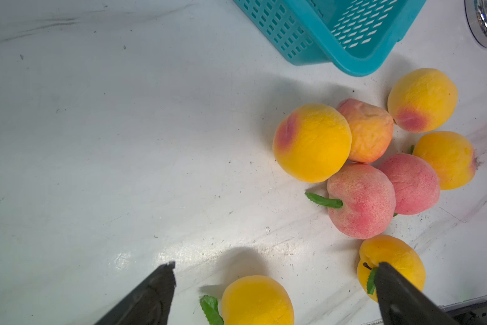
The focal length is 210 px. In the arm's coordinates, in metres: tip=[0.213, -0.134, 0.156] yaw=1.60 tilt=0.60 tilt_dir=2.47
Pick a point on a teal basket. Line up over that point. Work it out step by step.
Teal basket: pixel (343, 21)
Going straight down, the gripper lands at: (216, 200)
Gap right in the image: about 0.144 m
Gap up in the image: about 0.194 m
Image right, in the arm's axes = (cos(yaw), sin(yaw)) = (cos(1.60), sin(1.60)) = (-0.029, 1.000)
Image up, in the arm's axes = (-sin(yaw), cos(yaw)) = (-1.000, -0.029)
Move = gap right * image right + gap up * image up = 0.144 * (-0.029, 1.000) + 0.194 * (-1.000, -0.029) = (-0.198, 0.138) m
Target = tip + move = (0.213, -0.134) + (-0.198, 0.138) = (0.015, 0.004) m
Length of the move = sqrt((-0.198)^2 + 0.138^2) = 0.241 m
Lined up before moving (within 0.02 m)? 0.241 >= 0.02, so no
